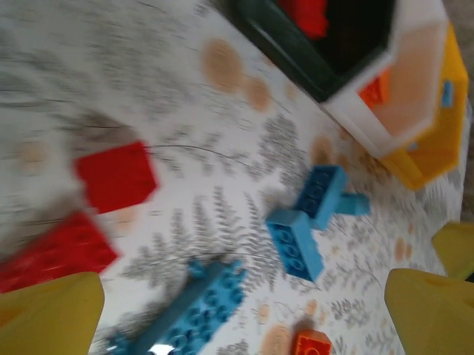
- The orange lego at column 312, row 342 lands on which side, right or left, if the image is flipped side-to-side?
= left
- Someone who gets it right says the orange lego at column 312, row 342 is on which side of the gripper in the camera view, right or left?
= right
